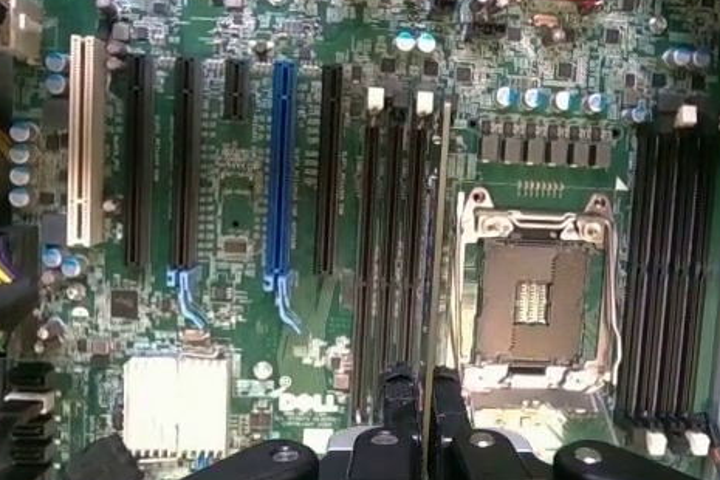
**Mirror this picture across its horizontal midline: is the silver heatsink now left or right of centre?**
left

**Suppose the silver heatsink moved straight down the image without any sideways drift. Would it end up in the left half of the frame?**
yes

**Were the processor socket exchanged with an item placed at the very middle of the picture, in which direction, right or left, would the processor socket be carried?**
left

